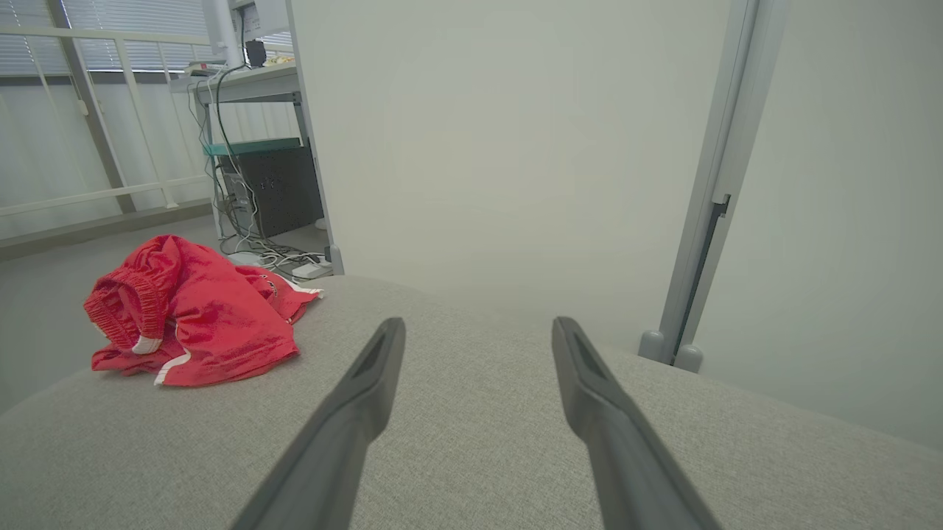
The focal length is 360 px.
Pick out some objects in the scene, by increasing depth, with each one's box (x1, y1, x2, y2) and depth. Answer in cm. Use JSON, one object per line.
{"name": "white partition panel", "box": [292, 0, 729, 353], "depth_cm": 70.0}
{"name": "grey desk", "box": [169, 62, 308, 239], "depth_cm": 124.4}
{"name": "white power strip", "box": [292, 261, 332, 279], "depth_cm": 162.7}
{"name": "black computer tower", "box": [220, 146, 323, 237], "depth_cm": 211.4}

